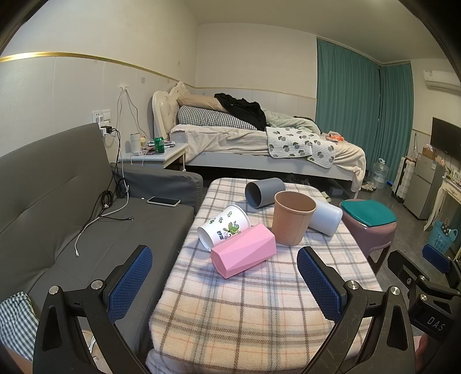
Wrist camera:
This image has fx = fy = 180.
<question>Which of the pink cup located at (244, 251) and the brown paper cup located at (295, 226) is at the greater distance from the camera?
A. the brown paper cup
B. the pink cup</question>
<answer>A. the brown paper cup</answer>
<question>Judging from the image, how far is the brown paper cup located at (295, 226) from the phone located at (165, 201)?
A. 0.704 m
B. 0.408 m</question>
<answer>A. 0.704 m</answer>
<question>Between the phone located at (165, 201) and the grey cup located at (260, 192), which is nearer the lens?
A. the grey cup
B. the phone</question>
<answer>A. the grey cup</answer>
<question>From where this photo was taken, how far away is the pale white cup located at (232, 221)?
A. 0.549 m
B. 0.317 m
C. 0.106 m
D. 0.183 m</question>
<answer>B. 0.317 m</answer>
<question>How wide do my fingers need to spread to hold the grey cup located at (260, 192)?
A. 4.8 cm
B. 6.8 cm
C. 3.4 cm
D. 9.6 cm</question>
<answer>B. 6.8 cm</answer>
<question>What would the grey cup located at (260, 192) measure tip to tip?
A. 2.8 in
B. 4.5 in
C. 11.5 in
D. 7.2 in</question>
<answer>B. 4.5 in</answer>
